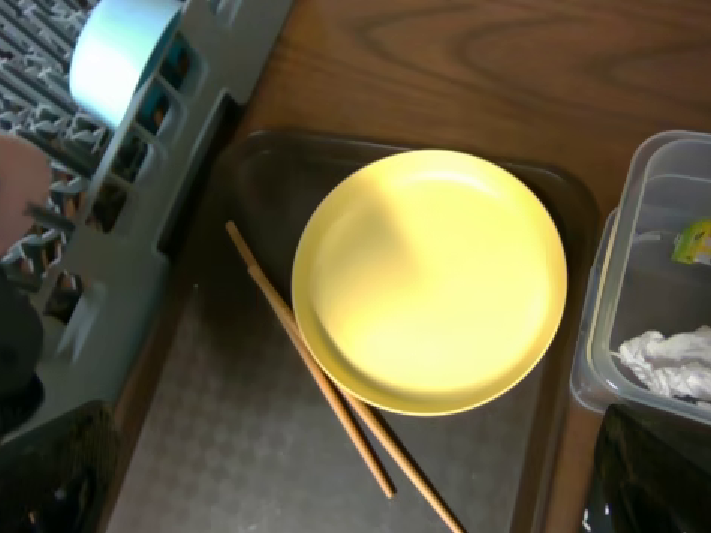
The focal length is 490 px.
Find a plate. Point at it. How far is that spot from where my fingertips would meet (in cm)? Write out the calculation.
Where the fingertips would meet: at (349, 445), depth ≈ 9.5 cm
Plate: at (430, 271), depth ≈ 34.9 cm
Forward = object depth - fingertip depth = 34.9 - 9.5 = 25.4 cm
Right of the fingertips ≈ 5.8 cm
Down from the fingertips ≈ -3.2 cm
Straight-line distance = √(forward² + right² + down²) = √(25.4² + 5.8² + (-3.2)²) = 26.2 cm
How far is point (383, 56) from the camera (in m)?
0.413
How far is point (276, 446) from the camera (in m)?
0.341
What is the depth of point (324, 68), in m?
0.425
